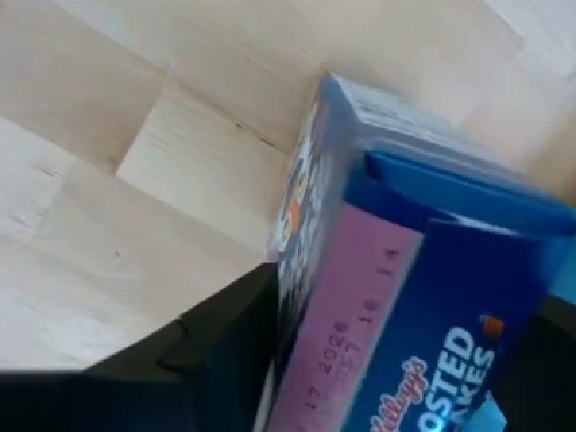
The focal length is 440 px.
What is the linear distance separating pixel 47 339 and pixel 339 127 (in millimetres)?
194

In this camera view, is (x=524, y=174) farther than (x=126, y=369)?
Yes

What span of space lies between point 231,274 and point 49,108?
99 millimetres

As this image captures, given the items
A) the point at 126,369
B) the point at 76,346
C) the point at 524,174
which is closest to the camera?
the point at 126,369

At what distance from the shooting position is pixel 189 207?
0.639 ft

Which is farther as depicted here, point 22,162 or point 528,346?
point 22,162

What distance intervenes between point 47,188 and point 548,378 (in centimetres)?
18.8

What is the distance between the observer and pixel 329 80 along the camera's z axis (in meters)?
0.16

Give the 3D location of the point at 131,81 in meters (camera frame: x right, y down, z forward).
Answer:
(-0.058, -0.051, 0.173)

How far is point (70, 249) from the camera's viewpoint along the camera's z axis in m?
0.20

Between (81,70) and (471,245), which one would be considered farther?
(81,70)

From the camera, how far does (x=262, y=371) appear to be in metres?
0.09

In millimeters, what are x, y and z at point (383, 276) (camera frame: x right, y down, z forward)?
(15, 9, 65)

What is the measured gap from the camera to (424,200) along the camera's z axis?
0.198 feet

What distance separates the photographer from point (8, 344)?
219 mm

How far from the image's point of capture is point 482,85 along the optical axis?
0.18m

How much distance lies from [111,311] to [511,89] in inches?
8.13

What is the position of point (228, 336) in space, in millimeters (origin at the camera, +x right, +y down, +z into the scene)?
(-9, 19, 71)

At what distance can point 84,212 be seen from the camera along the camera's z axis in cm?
19.4

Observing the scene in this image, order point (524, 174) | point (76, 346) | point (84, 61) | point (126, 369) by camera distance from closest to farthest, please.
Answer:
point (126, 369), point (84, 61), point (524, 174), point (76, 346)

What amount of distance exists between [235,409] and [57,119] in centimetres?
14.6

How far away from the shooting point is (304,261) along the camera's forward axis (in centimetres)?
8.3

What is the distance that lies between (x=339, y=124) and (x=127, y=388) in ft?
0.21
